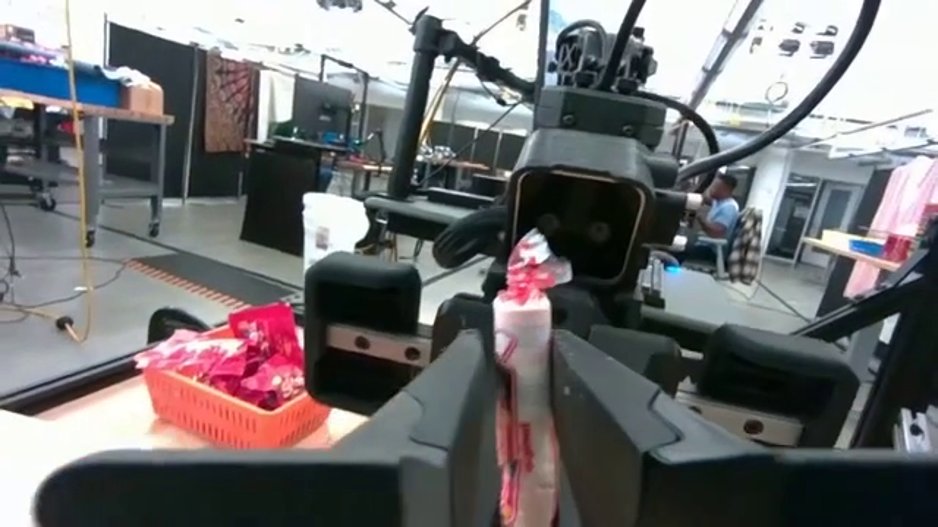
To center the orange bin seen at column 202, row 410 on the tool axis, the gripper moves 9.1 in to the left and 7.3 in down.
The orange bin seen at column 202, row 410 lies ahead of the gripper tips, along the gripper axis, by 8.9 in.
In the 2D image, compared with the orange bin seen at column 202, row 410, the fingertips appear higher.
